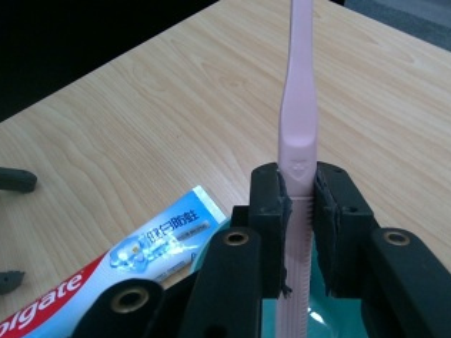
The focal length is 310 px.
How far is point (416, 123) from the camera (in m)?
0.301
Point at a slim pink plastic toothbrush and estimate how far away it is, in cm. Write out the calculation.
Position in the image: (297, 131)
Endpoints: (280, 170), (314, 171)
Size in pixels = sqrt((314 - 280)**2 + (171 - 170)**2) = 34 px
Physical size ~ 1.0 cm
Distance from the camera = focal length * physical size / size in pixels = 310 * 1.0 / 34 = 9.1 cm
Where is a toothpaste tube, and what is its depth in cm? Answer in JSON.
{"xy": [167, 241], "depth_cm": 23.8}
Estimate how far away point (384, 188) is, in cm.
26.7
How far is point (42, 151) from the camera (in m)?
0.333
